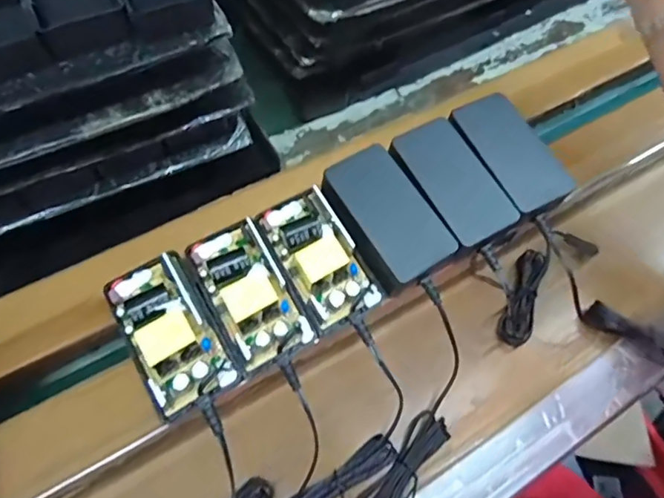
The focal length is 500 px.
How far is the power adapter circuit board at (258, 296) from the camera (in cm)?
31.8
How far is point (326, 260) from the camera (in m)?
0.319
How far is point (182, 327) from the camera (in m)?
0.287
